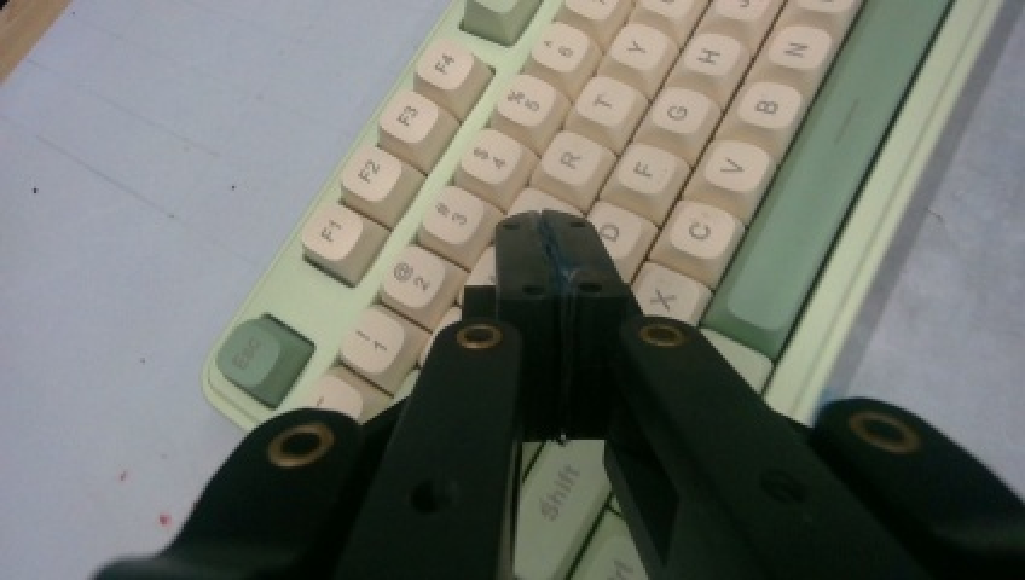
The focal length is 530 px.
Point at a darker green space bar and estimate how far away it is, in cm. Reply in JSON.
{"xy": [820, 182], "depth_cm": 12.3}
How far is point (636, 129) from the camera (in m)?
0.142
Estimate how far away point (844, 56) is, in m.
0.135
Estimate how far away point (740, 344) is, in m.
0.116
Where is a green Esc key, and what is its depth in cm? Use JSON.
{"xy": [257, 356], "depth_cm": 13.2}
